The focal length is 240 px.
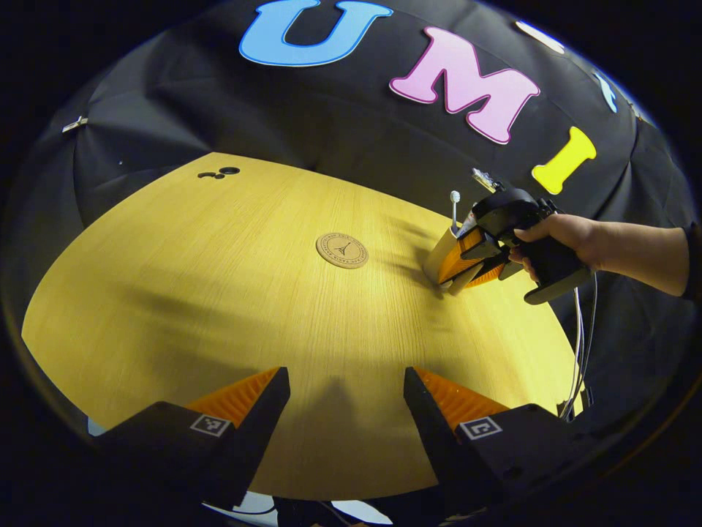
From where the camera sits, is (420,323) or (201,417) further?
(420,323)

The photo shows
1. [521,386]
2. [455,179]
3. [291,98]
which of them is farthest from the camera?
[455,179]

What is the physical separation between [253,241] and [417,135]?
47.1 cm

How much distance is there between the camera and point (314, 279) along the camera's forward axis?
0.30 meters

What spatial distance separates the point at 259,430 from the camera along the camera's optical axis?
7.6 cm

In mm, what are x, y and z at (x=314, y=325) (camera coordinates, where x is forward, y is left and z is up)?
(249, 40, -78)

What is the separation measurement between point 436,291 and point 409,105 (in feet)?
1.56

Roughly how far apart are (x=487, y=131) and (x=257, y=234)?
0.61 meters

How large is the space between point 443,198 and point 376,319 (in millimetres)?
508

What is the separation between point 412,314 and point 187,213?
1.305 ft

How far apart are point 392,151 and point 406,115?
118mm

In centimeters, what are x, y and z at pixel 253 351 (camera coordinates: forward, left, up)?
(19.9, 9.5, -9.7)

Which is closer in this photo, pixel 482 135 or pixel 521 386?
pixel 521 386

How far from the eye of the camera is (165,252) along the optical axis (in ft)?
0.79

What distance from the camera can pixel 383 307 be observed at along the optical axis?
30.6 centimetres

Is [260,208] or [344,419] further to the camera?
[260,208]

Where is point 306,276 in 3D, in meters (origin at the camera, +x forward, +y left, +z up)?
(0.303, 0.058, -0.019)

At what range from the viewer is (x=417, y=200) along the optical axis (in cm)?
64.4

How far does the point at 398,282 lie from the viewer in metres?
0.36

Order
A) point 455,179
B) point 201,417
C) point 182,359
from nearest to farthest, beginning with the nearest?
point 201,417 < point 182,359 < point 455,179

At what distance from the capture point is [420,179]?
587 mm

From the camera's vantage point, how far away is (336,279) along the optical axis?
12.50 inches

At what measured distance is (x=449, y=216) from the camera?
671 millimetres
